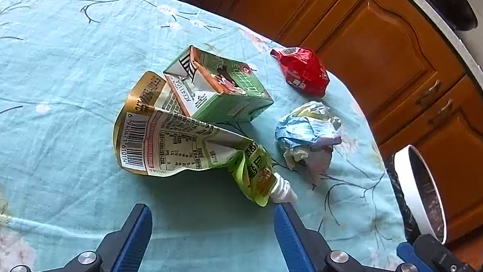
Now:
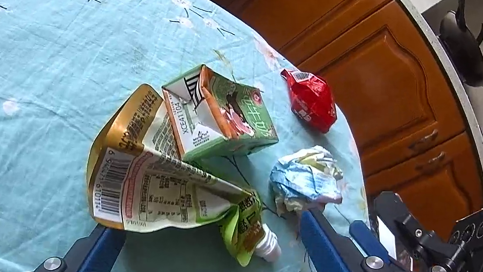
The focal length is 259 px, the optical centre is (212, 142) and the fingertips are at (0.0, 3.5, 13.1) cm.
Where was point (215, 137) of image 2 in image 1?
[211, 96]
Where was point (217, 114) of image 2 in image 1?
[209, 78]
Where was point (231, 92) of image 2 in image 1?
[221, 65]
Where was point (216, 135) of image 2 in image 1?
[211, 94]
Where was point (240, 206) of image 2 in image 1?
[246, 152]
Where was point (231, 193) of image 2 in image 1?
[235, 141]
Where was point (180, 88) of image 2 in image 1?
[177, 68]
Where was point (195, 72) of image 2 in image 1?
[186, 52]
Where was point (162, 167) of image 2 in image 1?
[173, 124]
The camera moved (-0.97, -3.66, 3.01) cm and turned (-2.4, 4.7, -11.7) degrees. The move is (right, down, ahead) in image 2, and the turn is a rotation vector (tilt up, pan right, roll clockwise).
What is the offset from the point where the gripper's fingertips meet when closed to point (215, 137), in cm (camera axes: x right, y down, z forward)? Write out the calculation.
Same point in image 1: (211, 96)
Lens distortion: small
Corrected for the turn = (211, 96) rotated by (2.4, -4.7, 11.7) degrees = (200, 83)
Shift in y = 83 - 137 = -54 px
Pixels from centre = 83 - 142 = -59 px
Depth = (focal length × move down - pixels from centre × move ahead) / shift = (259 × (-3.66) - (-59) × 3.01) / (-54) = (-947.94 - (-177.59)) / (-54) = -770.35 / (-54) = 14.3 cm
Right of the camera = (x - centre x) × depth / focal length = (215 - 212) × 14.3 / 259 = 0.2 cm
Down from the camera = (y - centre y) × depth / focal length = (137 - 142) × 14.3 / 259 = -0.3 cm
From the fingertips = (right, down, depth) - fingertips = (0.2, -0.3, 14.3) - (0.0, 3.5, 13.1) = (0.2, -3.8, 1.2) cm
Would closing now pinch that exact spot? no
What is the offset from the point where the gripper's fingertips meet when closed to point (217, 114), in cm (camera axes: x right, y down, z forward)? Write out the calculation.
Same point in image 1: (209, 78)
Lens distortion: small
Corrected for the turn = (209, 78) rotated by (2.4, -4.7, 11.7) degrees = (202, 65)
Shift in y = 65 - 114 = -49 px
Pixels from centre = 65 - 142 = -77 px
Depth = (focal length × move down - pixels from centre × move ahead) / shift = (259 × (-3.66) - (-77) × 3.01) / (-49) = (-947.94 - (-231.77)) / (-49) = -716.17 / (-49) = 14.6 cm
Right of the camera = (x - centre x) × depth / focal length = (217 - 212) × 14.6 / 259 = 0.3 cm
Down from the camera = (y - centre y) × depth / focal length = (114 - 142) × 14.6 / 259 = -1.6 cm
From the fingertips = (right, down, depth) - fingertips = (0.3, -1.6, 14.6) - (0.0, 3.5, 13.1) = (0.3, -5.1, 1.5) cm
Would closing now pinch that exact spot? no
